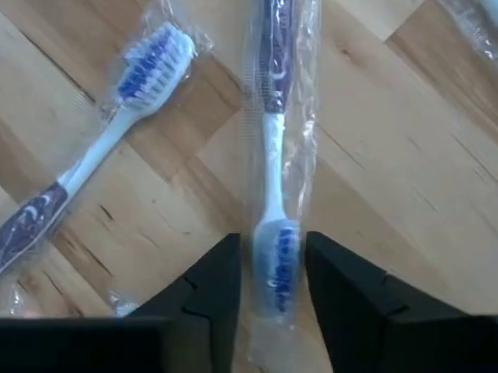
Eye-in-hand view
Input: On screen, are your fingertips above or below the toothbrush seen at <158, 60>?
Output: below
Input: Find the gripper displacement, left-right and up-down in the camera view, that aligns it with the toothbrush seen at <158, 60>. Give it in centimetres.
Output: 3.9 centimeters left / 5.6 centimeters up
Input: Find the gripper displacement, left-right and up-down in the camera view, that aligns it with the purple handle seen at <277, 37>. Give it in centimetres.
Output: 0.0 centimeters left / 6.3 centimeters up
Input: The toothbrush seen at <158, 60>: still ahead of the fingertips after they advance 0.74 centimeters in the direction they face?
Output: yes
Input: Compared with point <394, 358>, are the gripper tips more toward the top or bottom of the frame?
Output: top
